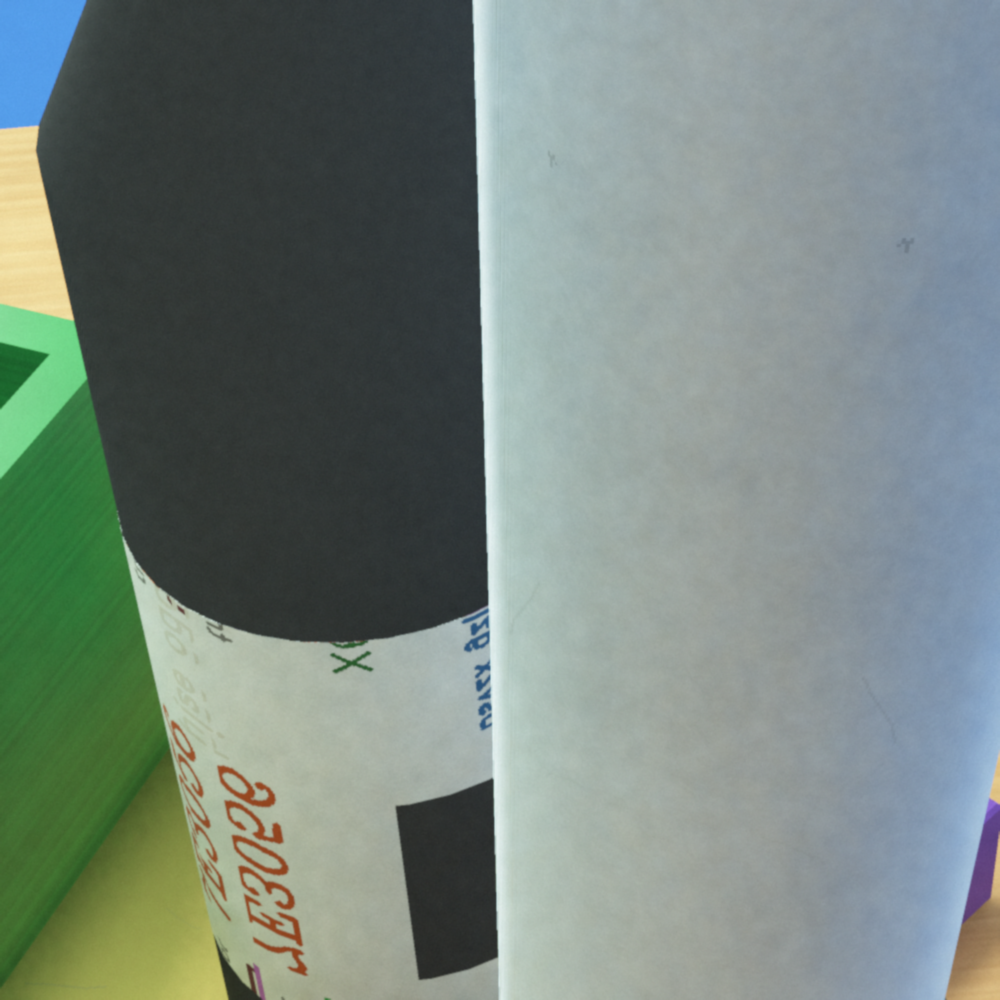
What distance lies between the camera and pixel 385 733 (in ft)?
1.343

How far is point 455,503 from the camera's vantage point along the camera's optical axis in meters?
0.379

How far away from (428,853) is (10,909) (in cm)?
14.2

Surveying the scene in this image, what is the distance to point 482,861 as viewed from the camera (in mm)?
440

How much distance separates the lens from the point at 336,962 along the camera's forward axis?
0.455m

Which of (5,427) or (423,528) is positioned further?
(5,427)

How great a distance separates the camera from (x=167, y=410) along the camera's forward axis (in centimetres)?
36.8

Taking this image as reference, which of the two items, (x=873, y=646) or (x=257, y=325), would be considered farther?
(x=257, y=325)

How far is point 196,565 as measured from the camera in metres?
0.392

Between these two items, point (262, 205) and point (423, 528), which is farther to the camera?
point (423, 528)

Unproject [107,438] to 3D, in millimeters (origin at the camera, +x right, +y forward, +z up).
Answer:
(-67, 393, 10)

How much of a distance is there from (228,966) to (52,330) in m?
0.147

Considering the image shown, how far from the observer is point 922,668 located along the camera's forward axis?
0.717 feet

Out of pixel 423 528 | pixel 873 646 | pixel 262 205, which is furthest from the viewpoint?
pixel 423 528

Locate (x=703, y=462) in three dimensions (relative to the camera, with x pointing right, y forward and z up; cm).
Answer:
(1.7, 19.7, 0.3)

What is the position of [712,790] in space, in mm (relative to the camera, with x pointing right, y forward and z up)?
(21, 227, -28)

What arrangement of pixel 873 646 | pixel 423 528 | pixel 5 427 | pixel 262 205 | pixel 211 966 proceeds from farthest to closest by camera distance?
1. pixel 211 966
2. pixel 5 427
3. pixel 423 528
4. pixel 262 205
5. pixel 873 646

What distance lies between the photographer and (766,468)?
19.6 centimetres

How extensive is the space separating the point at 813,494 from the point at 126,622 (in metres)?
0.373

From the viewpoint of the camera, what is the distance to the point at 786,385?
7.44 inches

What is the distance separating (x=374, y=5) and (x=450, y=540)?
93mm

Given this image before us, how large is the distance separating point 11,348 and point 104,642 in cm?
7.3
